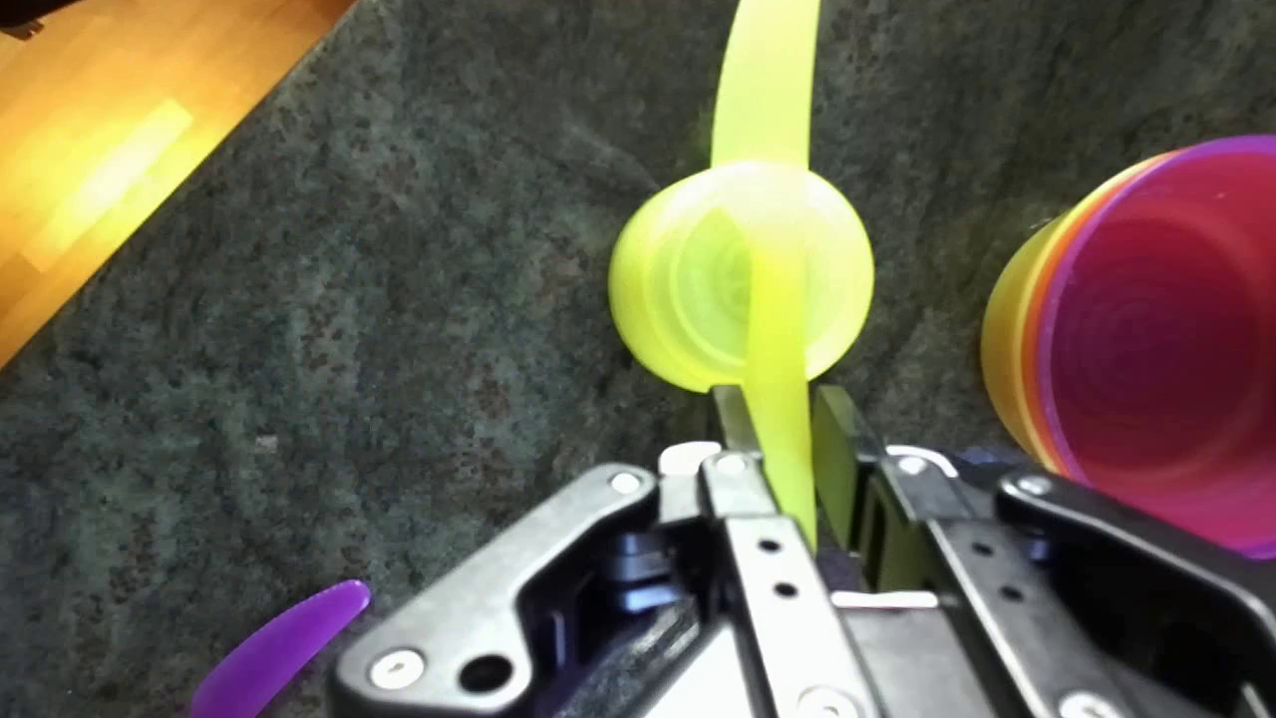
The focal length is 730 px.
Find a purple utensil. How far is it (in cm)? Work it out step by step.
Location: (280, 648)
Edge pixels: (257, 630), (298, 671)
Apparent size = √((298 − 257)² + (671 − 630)²) = 58 px
True size ≈ 2.1 cm
Distance = focal length × true size / apparent size = 730 × 2.1 / 58 = 26.4 cm
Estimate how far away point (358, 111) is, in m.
0.249
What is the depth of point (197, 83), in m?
1.116
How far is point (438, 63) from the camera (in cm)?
24.9
